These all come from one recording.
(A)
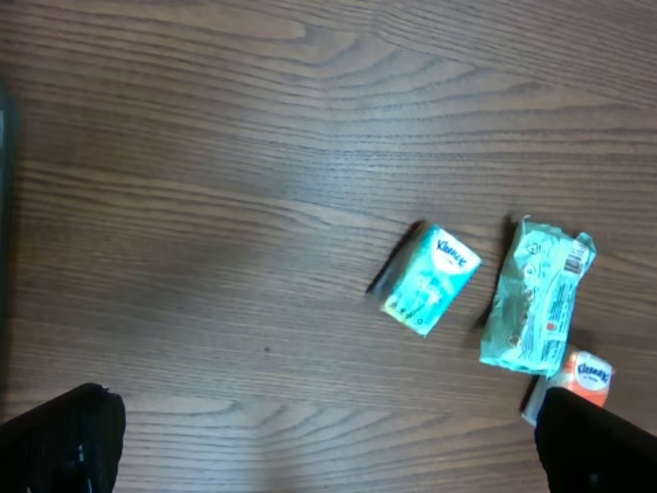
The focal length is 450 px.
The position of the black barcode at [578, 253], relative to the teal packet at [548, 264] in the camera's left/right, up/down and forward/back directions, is 2.7 cm to the right, 0.8 cm up and 0.6 cm forward.
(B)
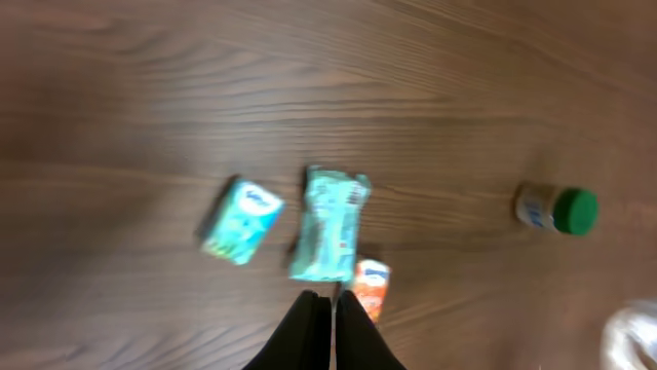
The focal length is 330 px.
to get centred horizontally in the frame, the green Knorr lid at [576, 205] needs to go left.
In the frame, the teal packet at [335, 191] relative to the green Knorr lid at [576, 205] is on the left.
